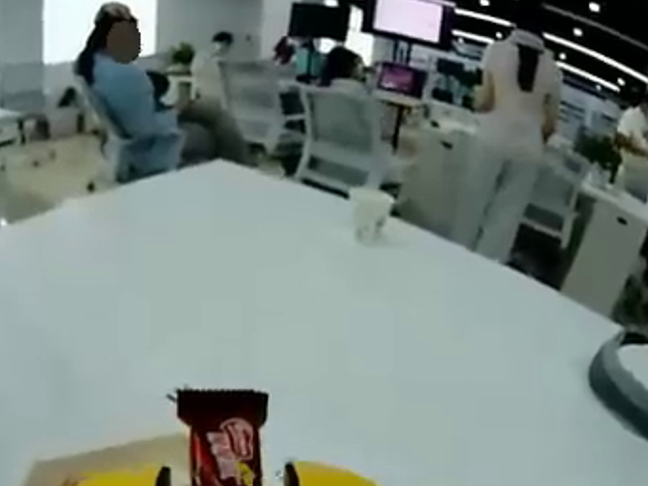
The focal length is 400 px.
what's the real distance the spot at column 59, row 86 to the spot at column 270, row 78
3.25 m
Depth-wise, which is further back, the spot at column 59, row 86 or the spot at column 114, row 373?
The spot at column 59, row 86
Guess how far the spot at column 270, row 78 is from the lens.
2.19 m
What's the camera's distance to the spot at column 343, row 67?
2.08 m
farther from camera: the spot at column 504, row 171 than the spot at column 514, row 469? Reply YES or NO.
YES
